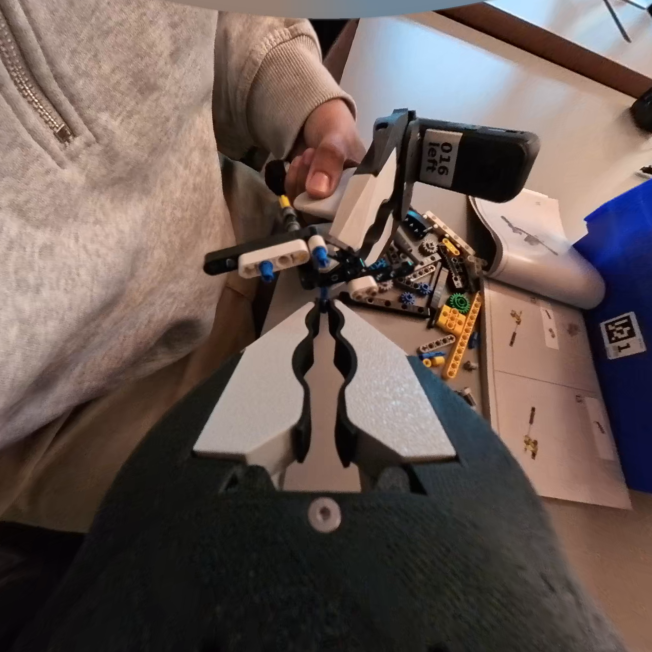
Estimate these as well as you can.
1. Depth-wise, the spot at pixel column 139, row 195 or the spot at pixel column 376, row 53: which comes first? Answer in a sentence.
Between the spot at pixel column 139, row 195 and the spot at pixel column 376, row 53, the one closer to the camera is the spot at pixel column 139, row 195.
2. distance the spot at pixel column 83, row 249 and the spot at pixel column 139, row 195
Answer in a sentence.
The estimated distance from the spot at pixel column 139, row 195 to the spot at pixel column 83, row 249 is 0.043 m.
3. Report the depth value at the spot at pixel column 130, row 110. Answer in a sentence.
The depth of the spot at pixel column 130, row 110 is 0.138 m.
4. depth from camera for the spot at pixel column 165, row 453
Answer in a sentence.
The spot at pixel column 165, row 453 is at a depth of 0.064 m.
5. How much distance separates the camera from the spot at pixel column 611, row 304? Answer in a sentence.
Relative to the camera, the spot at pixel column 611, row 304 sits at a depth of 0.274 m.
6. Camera-wise, the spot at pixel column 224, row 45 or the spot at pixel column 83, row 249, which is closer? Answer in a sentence.
Between the spot at pixel column 224, row 45 and the spot at pixel column 83, row 249, the one that comes first in depth is the spot at pixel column 83, row 249.
7. Next, the distance between the spot at pixel column 165, row 453 and the spot at pixel column 224, row 45. Answer in a sentence.
The real-world distance between the spot at pixel column 165, row 453 and the spot at pixel column 224, row 45 is approximately 0.300 m.
